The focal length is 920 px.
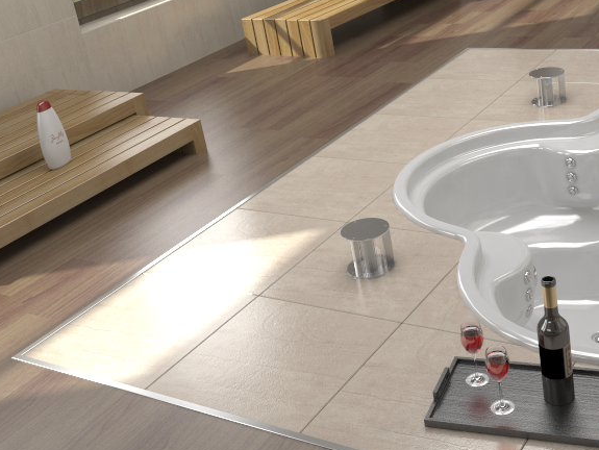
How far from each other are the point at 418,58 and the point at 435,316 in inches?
102

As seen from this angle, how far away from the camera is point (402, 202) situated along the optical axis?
3.18m

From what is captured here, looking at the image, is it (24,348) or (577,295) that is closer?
(24,348)

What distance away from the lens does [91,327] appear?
2842 millimetres

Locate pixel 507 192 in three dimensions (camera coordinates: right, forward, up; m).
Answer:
(0.85, 3.70, 0.13)

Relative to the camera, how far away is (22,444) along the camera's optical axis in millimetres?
2373

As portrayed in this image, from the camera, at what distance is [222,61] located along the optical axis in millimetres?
5509

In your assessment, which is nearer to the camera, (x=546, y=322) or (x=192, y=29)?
(x=546, y=322)

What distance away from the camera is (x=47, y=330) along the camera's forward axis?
2.88 meters

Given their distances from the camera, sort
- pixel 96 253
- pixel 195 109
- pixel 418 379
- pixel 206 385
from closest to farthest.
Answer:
pixel 418 379
pixel 206 385
pixel 96 253
pixel 195 109

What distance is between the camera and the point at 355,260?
2.77 metres

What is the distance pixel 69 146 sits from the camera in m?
3.84

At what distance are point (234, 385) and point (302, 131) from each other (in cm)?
189

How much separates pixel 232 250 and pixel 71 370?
0.71m

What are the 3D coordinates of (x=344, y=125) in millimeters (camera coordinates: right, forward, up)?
(199, 4080, 441)

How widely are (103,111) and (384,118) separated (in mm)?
1246

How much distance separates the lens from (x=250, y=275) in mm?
2949

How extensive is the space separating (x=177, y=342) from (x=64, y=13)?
2.73 meters

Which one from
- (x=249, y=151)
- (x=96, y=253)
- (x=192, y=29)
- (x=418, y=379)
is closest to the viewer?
(x=418, y=379)

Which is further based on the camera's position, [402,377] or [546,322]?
[402,377]

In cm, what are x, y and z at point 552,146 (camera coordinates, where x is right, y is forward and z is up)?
(100, 356, 31)

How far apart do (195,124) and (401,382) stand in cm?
207

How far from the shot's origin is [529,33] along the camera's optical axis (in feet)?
16.1
